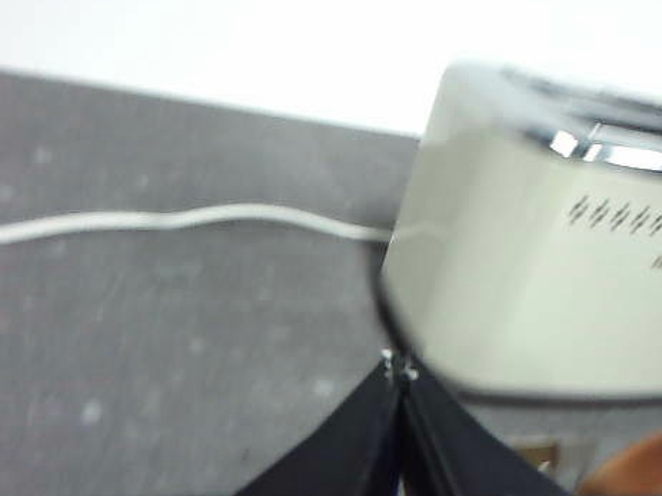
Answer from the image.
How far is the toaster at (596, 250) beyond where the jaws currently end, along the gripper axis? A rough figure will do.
0.22 metres
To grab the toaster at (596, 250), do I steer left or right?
right
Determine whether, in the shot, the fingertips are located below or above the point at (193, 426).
above
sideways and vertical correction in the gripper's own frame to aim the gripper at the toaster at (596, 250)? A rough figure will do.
0.11 metres to the right and 0.06 metres down
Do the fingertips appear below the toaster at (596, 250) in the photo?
yes
